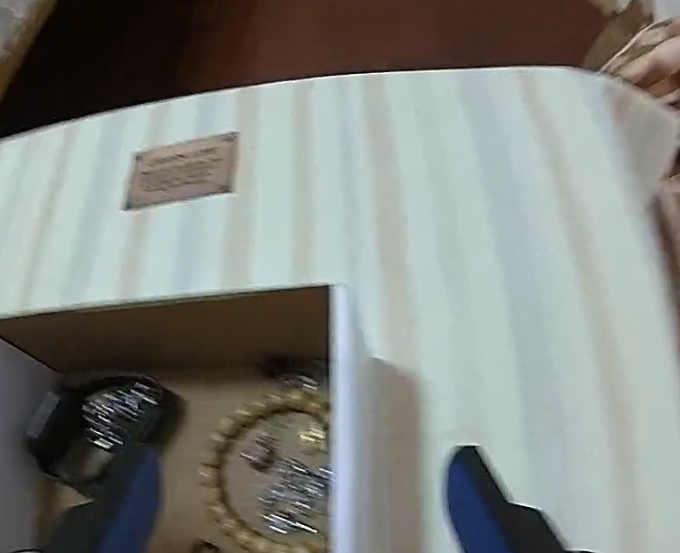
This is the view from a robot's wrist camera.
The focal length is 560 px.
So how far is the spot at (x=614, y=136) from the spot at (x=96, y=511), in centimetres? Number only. 32
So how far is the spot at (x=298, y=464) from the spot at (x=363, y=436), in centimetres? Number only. 5
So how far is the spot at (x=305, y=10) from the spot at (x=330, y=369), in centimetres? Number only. 111
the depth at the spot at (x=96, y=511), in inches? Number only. 3
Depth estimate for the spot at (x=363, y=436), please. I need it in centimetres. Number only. 20
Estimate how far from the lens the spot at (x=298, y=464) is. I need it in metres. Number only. 0.23
